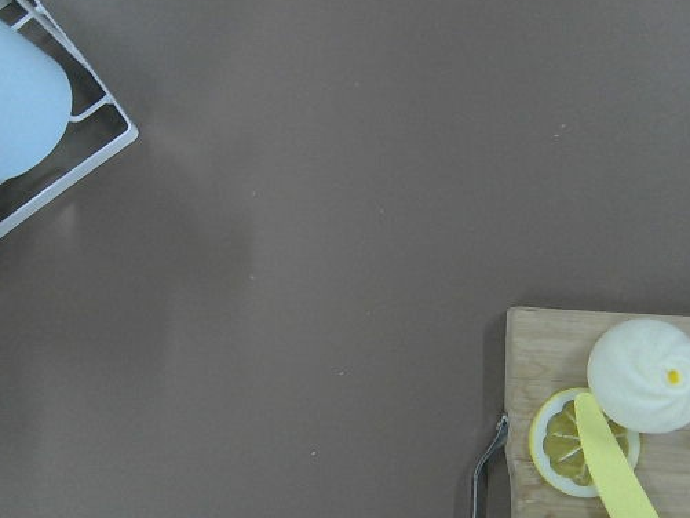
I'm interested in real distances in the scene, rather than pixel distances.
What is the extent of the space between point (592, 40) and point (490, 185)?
0.112 meters

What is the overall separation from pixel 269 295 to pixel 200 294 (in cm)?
4.2

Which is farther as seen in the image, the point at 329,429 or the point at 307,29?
the point at 307,29

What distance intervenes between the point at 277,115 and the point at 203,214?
0.077 m

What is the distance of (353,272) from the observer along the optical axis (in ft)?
1.263

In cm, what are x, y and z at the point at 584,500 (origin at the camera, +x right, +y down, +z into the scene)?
(12.9, 13.0, 35.0)

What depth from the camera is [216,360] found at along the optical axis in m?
0.379

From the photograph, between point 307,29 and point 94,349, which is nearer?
point 94,349

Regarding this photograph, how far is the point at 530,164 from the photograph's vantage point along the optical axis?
0.392 meters

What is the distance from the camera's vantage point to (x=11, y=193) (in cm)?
39.0

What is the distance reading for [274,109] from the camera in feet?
1.307

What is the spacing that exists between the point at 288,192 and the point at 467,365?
0.488ft

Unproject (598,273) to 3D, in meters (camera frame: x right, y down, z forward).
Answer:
(0.149, 0.009, 0.383)

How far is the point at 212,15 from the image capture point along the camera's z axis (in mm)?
407

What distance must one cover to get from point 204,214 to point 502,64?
0.206 metres

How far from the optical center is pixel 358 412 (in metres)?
0.374

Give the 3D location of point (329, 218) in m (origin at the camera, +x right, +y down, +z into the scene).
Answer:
(-0.009, -0.025, 0.389)

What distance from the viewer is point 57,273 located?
15.21 inches

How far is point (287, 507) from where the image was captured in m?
0.368

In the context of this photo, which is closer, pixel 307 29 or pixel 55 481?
pixel 55 481

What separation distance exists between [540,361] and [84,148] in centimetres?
30.0
